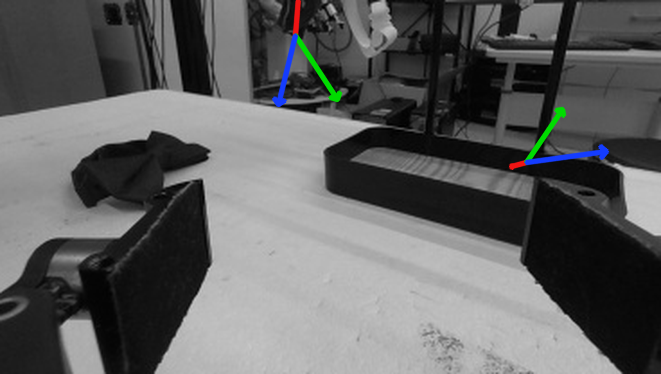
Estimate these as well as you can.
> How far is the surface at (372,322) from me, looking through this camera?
The depth is 18.3 cm.
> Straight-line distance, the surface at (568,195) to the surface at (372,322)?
It comes to 12.0 cm.
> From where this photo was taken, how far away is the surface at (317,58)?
It's about 334.1 cm away.
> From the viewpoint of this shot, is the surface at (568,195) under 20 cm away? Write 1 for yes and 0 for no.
1
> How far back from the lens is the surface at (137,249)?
It's 6.4 cm away.
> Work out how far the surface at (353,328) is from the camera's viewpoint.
About 18.1 cm from the camera.
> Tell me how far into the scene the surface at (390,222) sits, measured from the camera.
Looks like 26.8 cm.
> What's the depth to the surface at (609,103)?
Approximately 157.1 cm.
